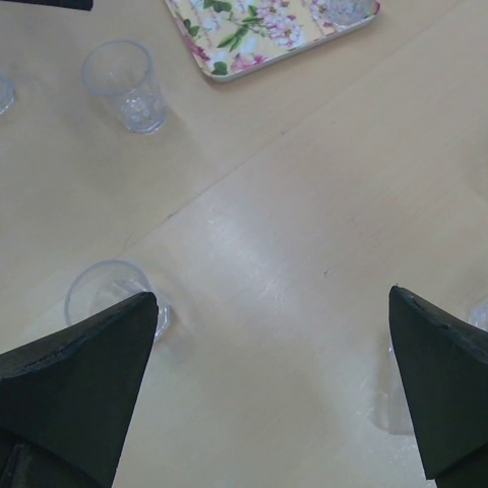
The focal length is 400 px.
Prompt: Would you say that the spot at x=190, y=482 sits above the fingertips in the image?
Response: no

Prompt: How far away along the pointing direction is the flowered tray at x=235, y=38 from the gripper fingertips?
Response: about 38.6 cm

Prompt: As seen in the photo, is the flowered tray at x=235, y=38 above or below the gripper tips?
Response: above

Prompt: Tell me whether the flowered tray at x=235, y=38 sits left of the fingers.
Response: yes

